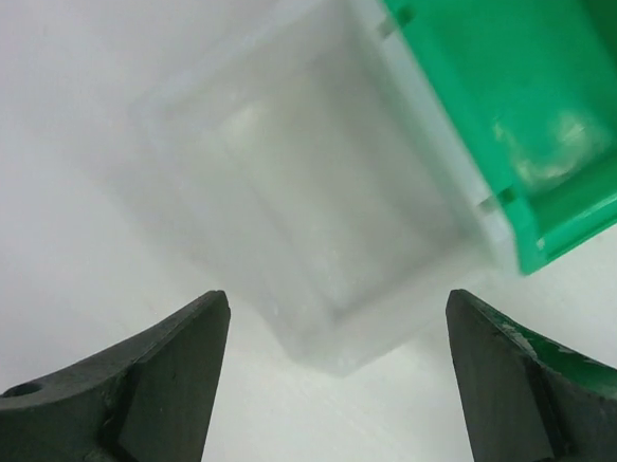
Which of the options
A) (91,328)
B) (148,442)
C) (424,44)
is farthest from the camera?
(91,328)

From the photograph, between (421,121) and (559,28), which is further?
(559,28)

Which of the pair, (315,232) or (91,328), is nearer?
(315,232)

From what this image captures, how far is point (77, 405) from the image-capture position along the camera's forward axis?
0.218 feet

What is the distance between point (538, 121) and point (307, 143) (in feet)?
0.45

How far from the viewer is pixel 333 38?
266 millimetres

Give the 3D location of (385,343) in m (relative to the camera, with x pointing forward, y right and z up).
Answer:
(0.295, 0.051, -0.073)

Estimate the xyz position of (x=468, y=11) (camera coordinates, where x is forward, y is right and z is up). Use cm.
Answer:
(25.6, 9.1, 12.6)

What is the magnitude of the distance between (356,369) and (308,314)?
0.05 metres

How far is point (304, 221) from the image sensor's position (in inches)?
11.35

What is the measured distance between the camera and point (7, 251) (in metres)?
0.32

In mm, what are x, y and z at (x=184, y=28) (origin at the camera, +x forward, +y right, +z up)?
(278, -73, 120)

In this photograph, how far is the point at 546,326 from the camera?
11.06 inches

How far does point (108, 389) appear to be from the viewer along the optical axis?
0.248ft

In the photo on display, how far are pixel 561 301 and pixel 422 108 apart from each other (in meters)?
0.17

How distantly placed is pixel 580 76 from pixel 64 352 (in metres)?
0.38

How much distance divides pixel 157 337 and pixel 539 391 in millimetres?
78

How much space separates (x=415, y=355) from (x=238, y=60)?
0.704 ft

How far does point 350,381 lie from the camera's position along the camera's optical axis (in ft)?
0.99

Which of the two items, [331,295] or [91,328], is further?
[91,328]

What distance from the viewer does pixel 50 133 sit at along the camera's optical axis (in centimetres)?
30.0

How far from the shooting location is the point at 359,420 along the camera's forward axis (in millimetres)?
306

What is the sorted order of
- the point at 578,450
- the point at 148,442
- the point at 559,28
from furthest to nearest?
the point at 559,28 → the point at 148,442 → the point at 578,450
